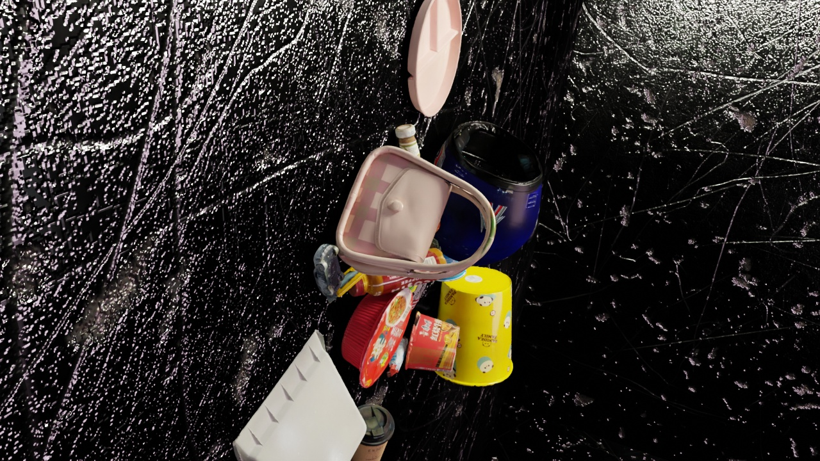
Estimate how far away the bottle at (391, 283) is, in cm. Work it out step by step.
Edge pixels: (339, 289), (446, 262)
Real size ≈ 19.0 cm
Size in the image = √((446 − 339)² + (289 − 262)²) = 110 px
Focal length ≈ 590 px
Depth = focal length × real size / size in the image = 590 × 19.0 / 110 = 101.9 cm
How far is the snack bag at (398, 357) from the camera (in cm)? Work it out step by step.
Edge pixels: (408, 338), (388, 377)
Real size ≈ 9.7 cm
Size in the image = √((408 − 388)² + (377 − 338)²) = 44 px
Depth = focal length × real size / size in the image = 590 × 9.7 / 44 = 130.1 cm
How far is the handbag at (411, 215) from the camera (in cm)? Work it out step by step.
Edge pixels: (337, 223), (495, 223)
Real size ≈ 24.2 cm
Size in the image = 495 − 337 = 158 px
Depth = focal length × real size / size in the image = 590 × 24.2 / 158 = 90.4 cm
